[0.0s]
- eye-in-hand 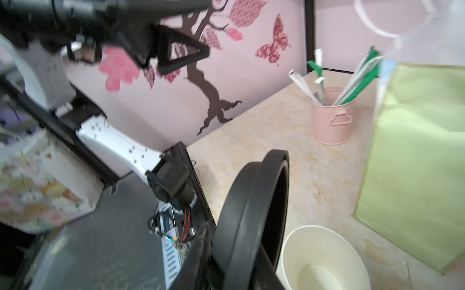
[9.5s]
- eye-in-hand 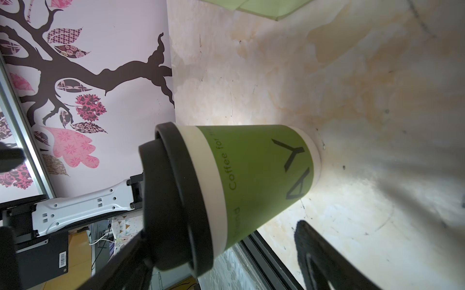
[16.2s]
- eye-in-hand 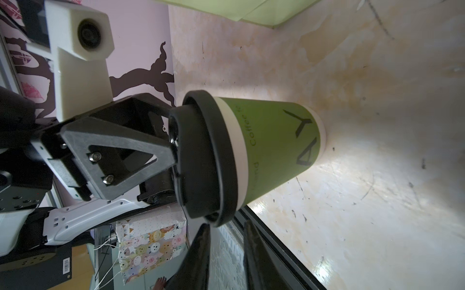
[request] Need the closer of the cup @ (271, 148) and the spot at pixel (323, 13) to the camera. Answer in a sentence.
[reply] It looks like the cup @ (271, 148) is nearer.
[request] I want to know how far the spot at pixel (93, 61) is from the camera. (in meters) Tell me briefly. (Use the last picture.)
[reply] Close to 0.139 meters.
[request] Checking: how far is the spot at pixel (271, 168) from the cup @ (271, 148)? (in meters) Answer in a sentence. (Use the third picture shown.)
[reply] They're about 0.012 meters apart.
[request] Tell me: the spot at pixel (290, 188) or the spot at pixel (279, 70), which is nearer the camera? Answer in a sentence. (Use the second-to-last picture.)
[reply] The spot at pixel (290, 188) is the nearer one.
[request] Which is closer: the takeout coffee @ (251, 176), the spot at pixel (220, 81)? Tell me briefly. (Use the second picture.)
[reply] the takeout coffee @ (251, 176)
